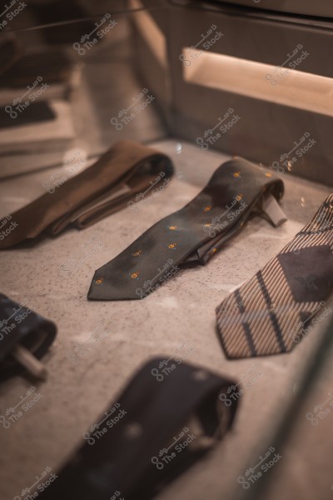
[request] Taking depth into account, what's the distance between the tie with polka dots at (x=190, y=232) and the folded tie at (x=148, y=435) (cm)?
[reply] About 42.9 cm apart.
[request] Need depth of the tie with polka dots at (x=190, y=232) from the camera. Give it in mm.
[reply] Somewhere near 1159 mm.
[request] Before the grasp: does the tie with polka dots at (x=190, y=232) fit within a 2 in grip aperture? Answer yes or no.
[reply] no
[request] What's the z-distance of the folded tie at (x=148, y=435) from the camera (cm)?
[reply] I'd say 78.1 cm.
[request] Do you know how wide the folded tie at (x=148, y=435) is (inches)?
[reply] Just about 3.6 in.
